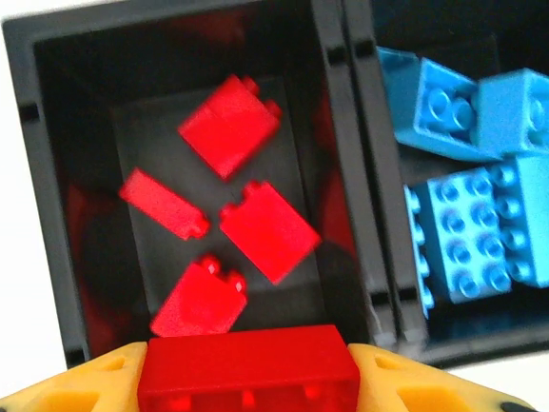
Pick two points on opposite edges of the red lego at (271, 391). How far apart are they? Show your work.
True size ≈ 4.4 cm
Opposite edges: (138, 391), (358, 391)
Size in pixels = 358 − 138 = 220 px
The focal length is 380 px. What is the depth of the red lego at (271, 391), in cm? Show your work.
Depth = focal length × true size / size in pixels = 380 × 4.4 / 220 = 7.6 cm
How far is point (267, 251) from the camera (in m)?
0.177
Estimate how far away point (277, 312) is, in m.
0.211
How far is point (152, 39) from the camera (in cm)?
14.7
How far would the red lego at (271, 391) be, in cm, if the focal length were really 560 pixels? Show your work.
Depth = focal length × true size / size in pixels = 560 × 4.4 / 220 = 11.2 cm
